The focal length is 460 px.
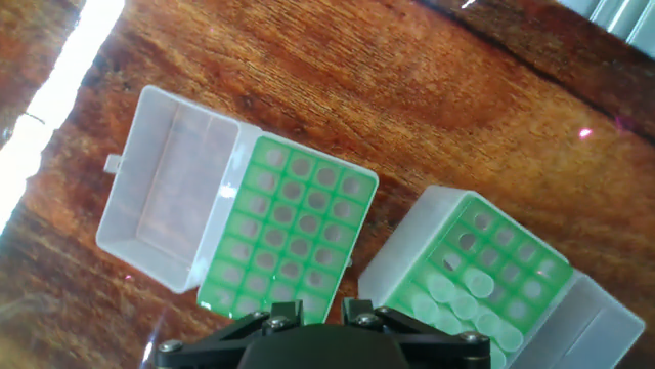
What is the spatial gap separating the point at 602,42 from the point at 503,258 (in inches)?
10.20

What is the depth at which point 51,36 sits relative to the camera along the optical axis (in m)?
0.427

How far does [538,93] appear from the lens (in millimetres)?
432

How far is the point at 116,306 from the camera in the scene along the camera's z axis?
44.2 centimetres

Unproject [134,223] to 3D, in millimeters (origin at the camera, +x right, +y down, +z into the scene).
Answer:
(-184, 41, 436)

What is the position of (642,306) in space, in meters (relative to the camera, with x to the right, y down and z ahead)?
(0.298, 0.121, 0.443)

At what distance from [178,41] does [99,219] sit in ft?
0.597

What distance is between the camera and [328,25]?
42.7 cm

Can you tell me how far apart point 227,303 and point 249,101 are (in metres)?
0.194

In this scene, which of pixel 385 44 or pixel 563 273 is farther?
pixel 385 44

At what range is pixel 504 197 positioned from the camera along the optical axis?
0.437 m

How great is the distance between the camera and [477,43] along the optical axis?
429 millimetres

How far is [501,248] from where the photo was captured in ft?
0.999

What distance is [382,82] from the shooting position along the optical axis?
43.2 cm

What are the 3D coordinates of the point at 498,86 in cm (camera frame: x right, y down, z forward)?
(15.7, -8.7, 43.1)

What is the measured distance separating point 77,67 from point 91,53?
0.018 meters

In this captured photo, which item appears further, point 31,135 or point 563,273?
point 31,135

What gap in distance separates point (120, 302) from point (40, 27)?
0.266 metres

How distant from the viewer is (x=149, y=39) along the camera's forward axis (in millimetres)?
427

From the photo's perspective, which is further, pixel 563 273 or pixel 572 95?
pixel 572 95

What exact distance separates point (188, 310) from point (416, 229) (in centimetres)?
23.4
